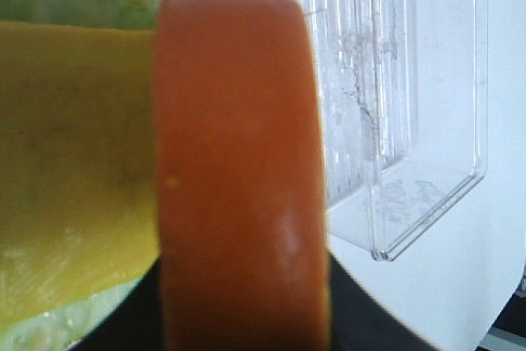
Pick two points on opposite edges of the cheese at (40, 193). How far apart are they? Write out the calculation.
True size: about 7.8 cm
Edges: (37, 25), (43, 310)
Apparent size = sqrt((43 - 37)^2 + (310 - 25)^2) = 285 px
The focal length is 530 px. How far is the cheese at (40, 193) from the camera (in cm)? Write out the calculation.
Distance from the camera = focal length * true size / apparent size = 530 * 7.8 / 285 = 14.5 cm
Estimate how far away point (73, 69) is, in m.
0.148
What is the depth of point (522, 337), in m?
1.748
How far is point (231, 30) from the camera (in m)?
0.062
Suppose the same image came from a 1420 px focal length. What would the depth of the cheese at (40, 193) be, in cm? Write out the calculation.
Distance from the camera = focal length * true size / apparent size = 1420 * 7.8 / 285 = 38.9 cm
